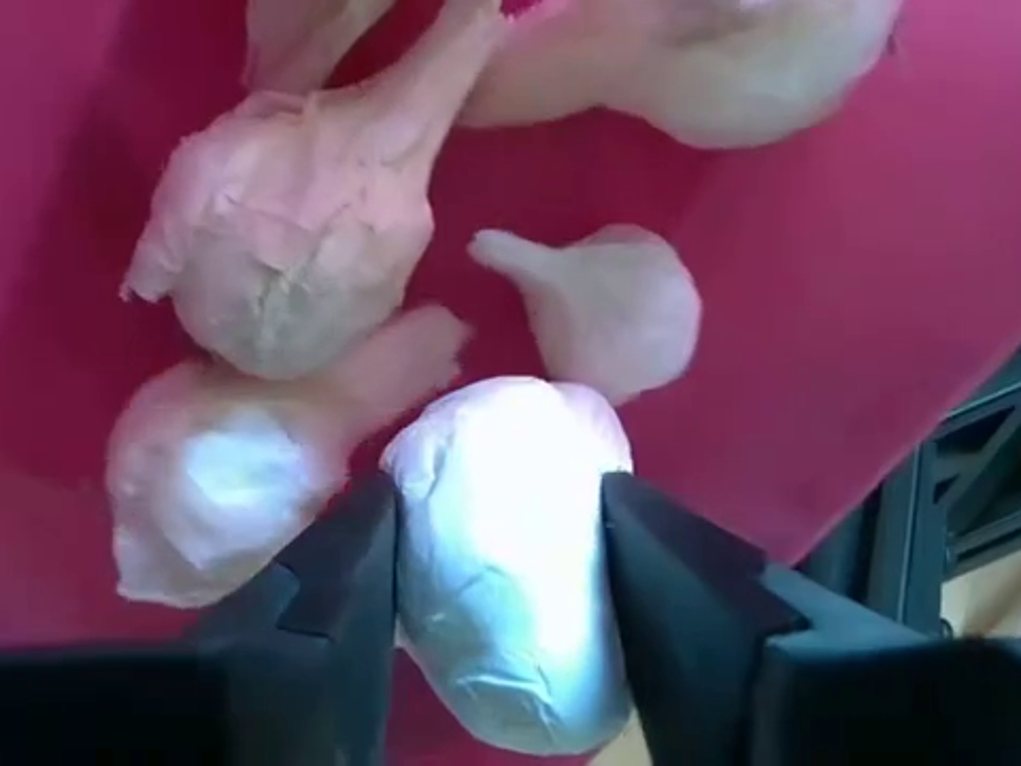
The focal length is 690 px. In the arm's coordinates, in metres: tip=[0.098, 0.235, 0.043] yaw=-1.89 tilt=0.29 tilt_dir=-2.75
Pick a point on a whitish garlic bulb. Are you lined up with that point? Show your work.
Whitish garlic bulb: pixel (513, 575)
Going straight down, the gripper lands at: (515, 501)
Offset right in the image ≈ -0.007 m
Offset up in the image ≈ 0.009 m, ignoring height (the point only appears below the landing spot because of the viewpoint)
Image right, in the arm's axes = (cos(yaw), sin(yaw)) = (cos(-1.89), sin(-1.89)) = (-0.314, -0.949)
Image up, in the arm's axes = (-sin(yaw), cos(yaw)) = (0.949, -0.314)
Move = offset right · image right + offset up · image up = -0.007 · (-0.314, -0.949) + 0.009 · (0.949, -0.314) = (0.011, 0.004) m
Target = tip + move = (0.098, 0.235) + (0.011, 0.004) = (0.109, 0.239) m
Distance to move = √(0.011² + 0.004²) = 0.012 m
Lined up (within 0.02 m)? 0.012 < 0.02, so yes
